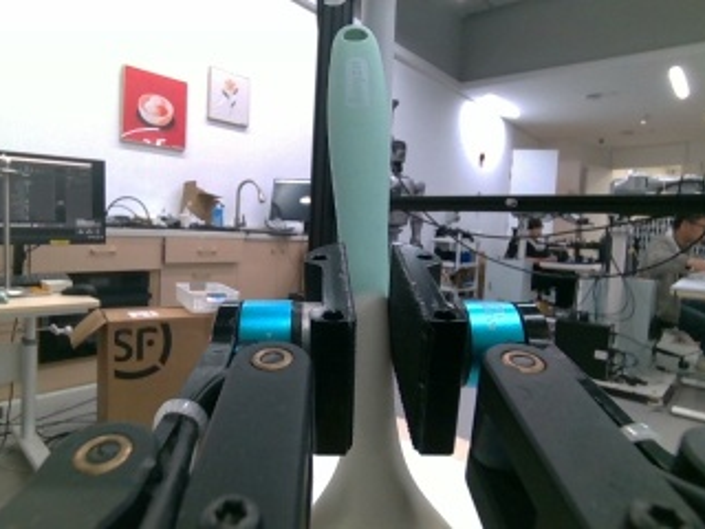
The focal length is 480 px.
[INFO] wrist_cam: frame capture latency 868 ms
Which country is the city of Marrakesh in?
Morocco
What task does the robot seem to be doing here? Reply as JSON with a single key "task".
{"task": "gripping a utensil-like tool and holding it upright"}
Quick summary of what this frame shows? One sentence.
A two-jaw gripper holds an upright tool with a long handle in a lab-like room with desks, monitors, a sink and people working in the background.
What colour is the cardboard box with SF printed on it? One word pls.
Brown
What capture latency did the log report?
The log reported a frame capture latency of 868 ms.
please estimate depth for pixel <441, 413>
It's about 8.0 centimetres away.
